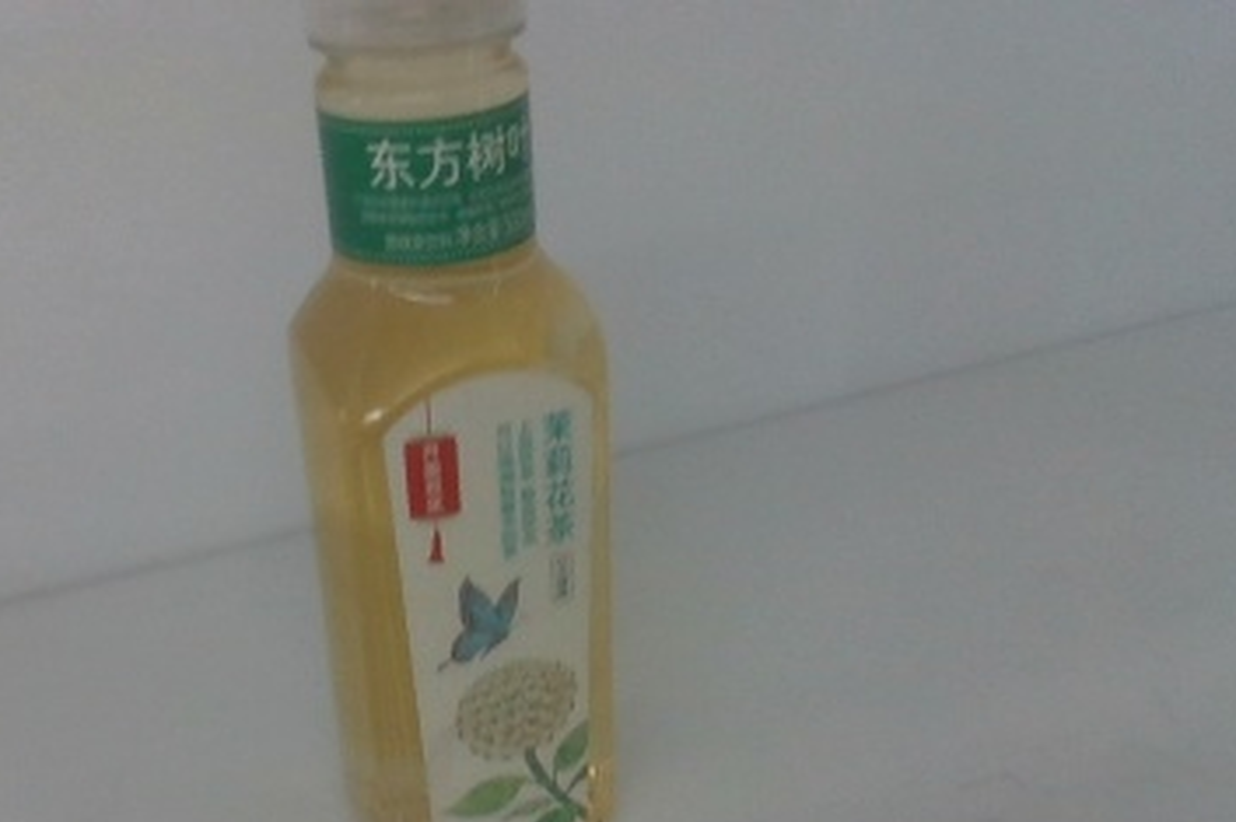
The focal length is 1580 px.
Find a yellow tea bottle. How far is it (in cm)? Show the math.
Position in the image: (446, 327)
Edge pixels: (306, 449), (609, 415)
Apparent size = √((609 − 306)² + (449 − 415)²) = 305 px
Real size ≈ 6.2 cm
Distance from the camera = focal length × real size / apparent size = 1580 × 6.2 / 305 = 32.1 cm
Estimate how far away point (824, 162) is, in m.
0.52
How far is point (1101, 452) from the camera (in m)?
0.53
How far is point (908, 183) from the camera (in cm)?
53.9
